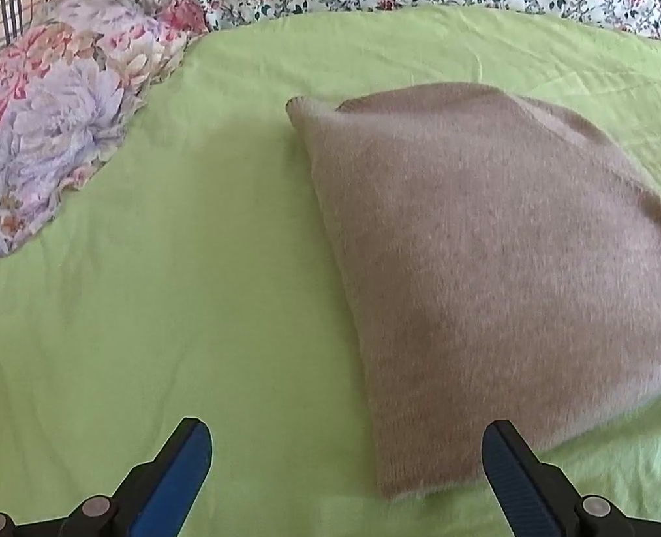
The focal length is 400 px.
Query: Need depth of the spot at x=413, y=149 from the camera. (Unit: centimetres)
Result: 22.7 centimetres.
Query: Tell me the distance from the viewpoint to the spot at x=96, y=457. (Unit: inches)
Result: 7.2 inches.
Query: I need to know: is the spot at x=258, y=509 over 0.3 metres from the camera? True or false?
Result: False.
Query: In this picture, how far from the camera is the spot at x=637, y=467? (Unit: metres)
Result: 0.139 metres.
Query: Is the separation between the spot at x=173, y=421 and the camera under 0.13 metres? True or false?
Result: False.
